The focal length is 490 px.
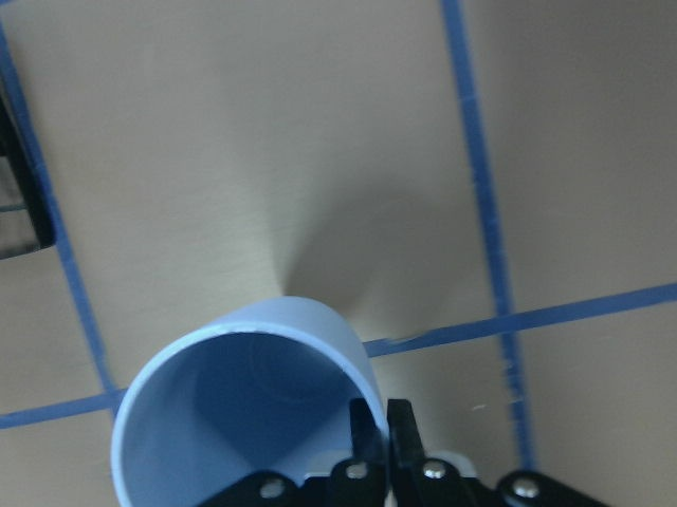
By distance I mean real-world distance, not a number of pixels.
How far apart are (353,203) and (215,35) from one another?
0.114m

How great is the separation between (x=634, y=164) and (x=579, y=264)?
0.057 metres

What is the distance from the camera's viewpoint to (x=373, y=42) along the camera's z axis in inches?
9.78

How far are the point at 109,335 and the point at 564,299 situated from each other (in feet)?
0.865

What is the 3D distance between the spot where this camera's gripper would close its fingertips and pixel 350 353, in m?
0.027

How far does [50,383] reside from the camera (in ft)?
1.014

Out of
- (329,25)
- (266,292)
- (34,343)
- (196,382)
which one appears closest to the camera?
(196,382)

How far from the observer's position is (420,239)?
10.44 inches

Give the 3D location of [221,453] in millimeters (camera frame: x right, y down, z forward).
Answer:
(-50, 83, 204)

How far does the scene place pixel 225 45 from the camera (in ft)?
0.844

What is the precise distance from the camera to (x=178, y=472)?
7.01 inches

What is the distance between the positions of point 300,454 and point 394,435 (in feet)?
0.308

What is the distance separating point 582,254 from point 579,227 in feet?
0.047

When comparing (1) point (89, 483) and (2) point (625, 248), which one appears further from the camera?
(1) point (89, 483)

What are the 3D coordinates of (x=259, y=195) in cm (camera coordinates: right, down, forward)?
(-4.5, -3.3, 27.1)

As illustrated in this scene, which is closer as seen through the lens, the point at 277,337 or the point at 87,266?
the point at 277,337

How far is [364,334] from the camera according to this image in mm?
278

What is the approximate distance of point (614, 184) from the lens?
249 mm

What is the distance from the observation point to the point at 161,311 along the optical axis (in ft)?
0.954

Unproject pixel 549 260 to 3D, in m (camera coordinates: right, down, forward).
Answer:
(0.110, 0.003, 0.260)

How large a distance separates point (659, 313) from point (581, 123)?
4.29 inches

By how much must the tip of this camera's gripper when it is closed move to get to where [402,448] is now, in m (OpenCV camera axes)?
(0.003, -0.008, -0.034)

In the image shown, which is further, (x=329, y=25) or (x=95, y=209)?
(x=95, y=209)

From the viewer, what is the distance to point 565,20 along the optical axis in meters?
0.237

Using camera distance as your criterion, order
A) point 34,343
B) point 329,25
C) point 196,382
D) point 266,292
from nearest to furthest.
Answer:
point 196,382 < point 329,25 < point 266,292 < point 34,343

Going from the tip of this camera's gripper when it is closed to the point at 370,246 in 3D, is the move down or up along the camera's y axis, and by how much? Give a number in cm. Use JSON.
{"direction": "up", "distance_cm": 6.2}

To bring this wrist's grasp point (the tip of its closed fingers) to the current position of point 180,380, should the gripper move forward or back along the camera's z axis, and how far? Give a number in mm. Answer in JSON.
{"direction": "forward", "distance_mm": 32}
